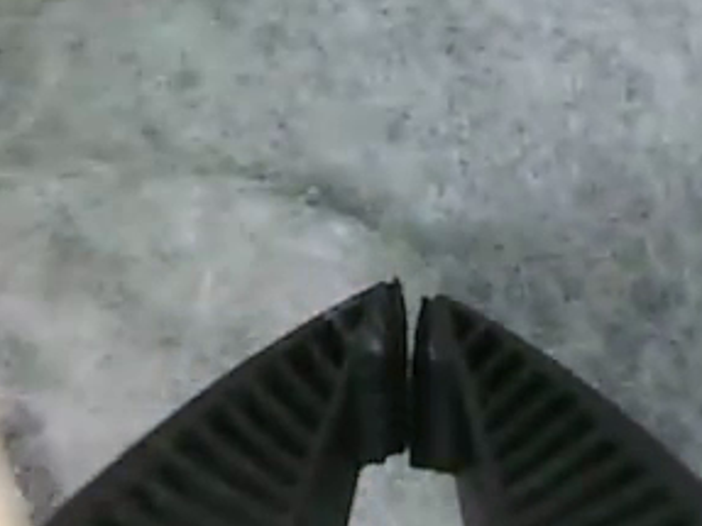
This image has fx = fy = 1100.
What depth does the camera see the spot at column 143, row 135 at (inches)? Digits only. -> 5.4
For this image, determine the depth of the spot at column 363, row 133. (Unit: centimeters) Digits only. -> 13.3
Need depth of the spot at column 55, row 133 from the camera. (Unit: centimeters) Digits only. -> 13.9
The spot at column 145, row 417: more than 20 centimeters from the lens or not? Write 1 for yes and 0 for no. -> 0
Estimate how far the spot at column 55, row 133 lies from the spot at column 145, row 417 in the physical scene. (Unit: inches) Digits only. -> 1.4
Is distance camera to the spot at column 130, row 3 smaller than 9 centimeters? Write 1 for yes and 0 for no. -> 0
